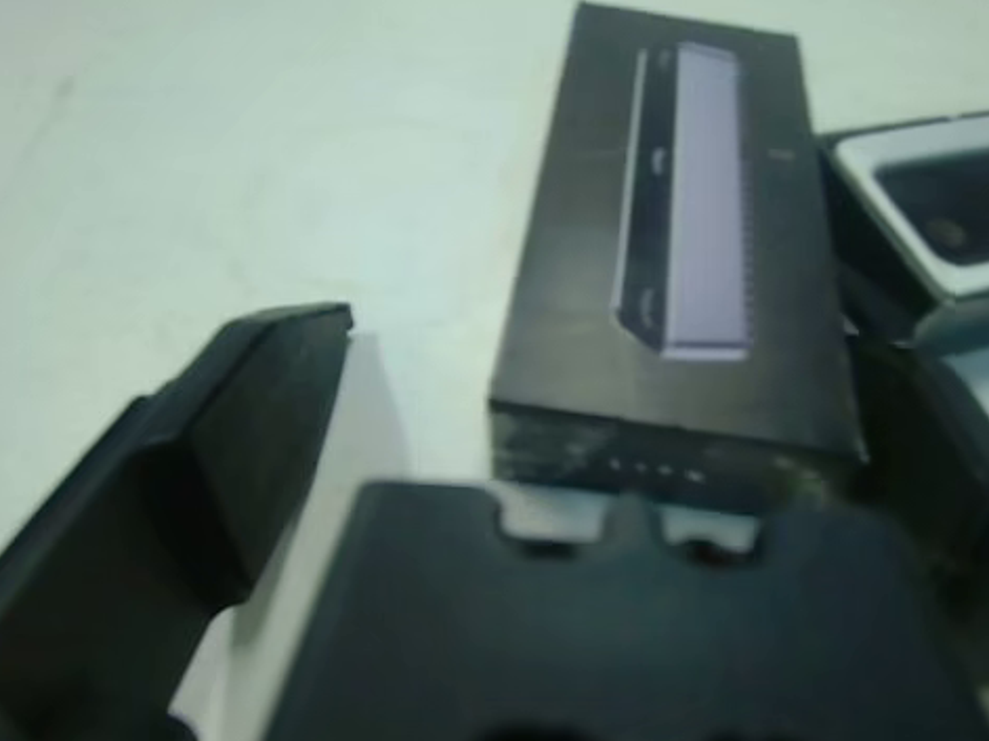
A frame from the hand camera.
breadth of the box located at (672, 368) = 5.1 cm
